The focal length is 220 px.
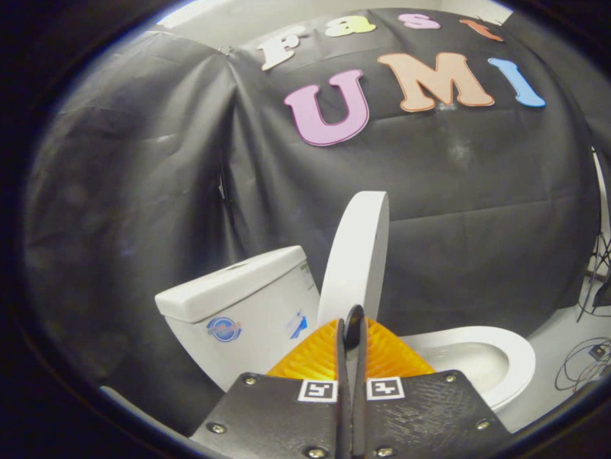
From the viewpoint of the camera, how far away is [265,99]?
79.2 cm

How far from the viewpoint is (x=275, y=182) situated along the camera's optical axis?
805mm

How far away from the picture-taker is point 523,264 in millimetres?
425

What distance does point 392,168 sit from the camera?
0.615 meters

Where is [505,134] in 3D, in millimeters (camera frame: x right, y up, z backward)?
(596, 362, -409)

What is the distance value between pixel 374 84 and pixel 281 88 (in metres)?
0.393

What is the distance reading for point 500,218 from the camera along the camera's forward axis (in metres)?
0.459

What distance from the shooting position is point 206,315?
0.749 ft

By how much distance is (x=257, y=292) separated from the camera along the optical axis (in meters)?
0.315

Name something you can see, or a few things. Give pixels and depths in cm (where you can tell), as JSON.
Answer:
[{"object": "toilet lid", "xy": [356, 252]}, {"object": "tank", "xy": [238, 309], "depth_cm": 27.3}]

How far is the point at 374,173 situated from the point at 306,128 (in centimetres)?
32.4

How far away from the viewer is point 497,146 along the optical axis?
17.12 inches

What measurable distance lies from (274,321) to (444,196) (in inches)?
22.84

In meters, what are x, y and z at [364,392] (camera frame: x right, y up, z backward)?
(0.018, -0.070, -0.058)

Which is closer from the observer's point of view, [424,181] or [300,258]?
[300,258]

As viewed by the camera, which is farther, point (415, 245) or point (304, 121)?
point (304, 121)

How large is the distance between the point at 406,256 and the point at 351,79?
0.731 metres

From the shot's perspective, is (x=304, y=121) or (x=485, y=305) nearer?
(x=485, y=305)
